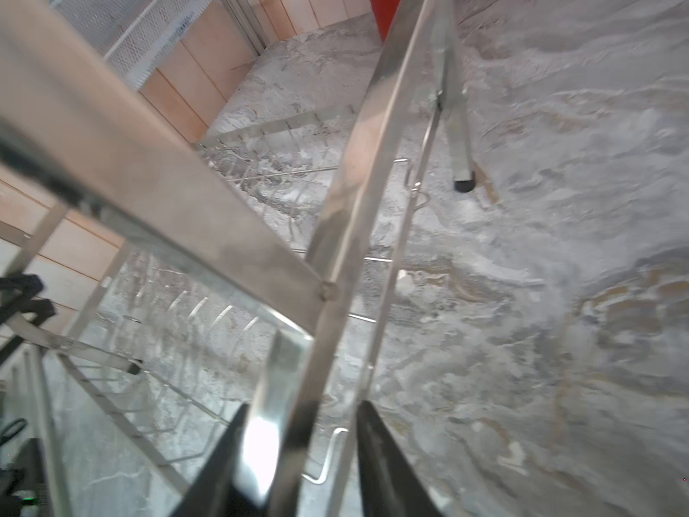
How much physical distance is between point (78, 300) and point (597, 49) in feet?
2.546

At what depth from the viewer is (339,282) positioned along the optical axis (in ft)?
0.236

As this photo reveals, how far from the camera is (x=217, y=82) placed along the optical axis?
58.7cm

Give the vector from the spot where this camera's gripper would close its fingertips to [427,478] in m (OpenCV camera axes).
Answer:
(0.060, 0.067, 0.079)

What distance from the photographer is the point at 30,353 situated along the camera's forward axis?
0.434 metres

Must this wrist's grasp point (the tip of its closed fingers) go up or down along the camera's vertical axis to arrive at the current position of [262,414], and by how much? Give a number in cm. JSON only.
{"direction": "up", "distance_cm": 1.7}

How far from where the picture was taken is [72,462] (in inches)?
11.14

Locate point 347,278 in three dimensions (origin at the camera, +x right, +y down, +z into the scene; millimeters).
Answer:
(0, 5, 74)

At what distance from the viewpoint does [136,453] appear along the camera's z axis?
25.5 centimetres

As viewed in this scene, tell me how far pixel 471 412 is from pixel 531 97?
0.782 feet

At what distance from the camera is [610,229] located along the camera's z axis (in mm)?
197

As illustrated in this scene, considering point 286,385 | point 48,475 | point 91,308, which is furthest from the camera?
point 91,308

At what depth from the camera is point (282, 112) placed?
1.427 feet

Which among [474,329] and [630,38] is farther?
[630,38]

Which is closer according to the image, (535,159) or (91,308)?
(535,159)

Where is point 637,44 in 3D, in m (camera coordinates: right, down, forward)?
(0.214, -0.149, 0.247)

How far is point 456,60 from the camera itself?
16.7 centimetres

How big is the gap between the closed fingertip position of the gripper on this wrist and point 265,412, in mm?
36

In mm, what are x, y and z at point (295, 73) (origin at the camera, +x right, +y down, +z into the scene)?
(-86, -294, 478)

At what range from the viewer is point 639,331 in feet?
0.561

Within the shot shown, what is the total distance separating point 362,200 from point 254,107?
1.634 feet

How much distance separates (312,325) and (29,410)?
1.849ft

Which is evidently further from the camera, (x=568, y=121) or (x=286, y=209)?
(x=286, y=209)

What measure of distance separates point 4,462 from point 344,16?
0.813 m

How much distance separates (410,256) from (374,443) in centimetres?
17.5

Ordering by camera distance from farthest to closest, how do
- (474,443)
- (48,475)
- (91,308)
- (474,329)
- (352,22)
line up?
(352,22) → (91,308) → (48,475) → (474,329) → (474,443)

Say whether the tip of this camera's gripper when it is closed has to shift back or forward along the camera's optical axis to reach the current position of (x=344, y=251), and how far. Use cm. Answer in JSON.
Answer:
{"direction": "back", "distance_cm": 2.0}
